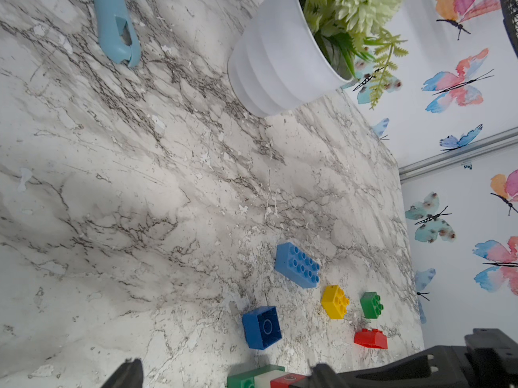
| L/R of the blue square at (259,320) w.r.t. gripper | right |
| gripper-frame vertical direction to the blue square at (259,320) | down |
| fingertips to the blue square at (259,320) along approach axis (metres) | 0.14 |
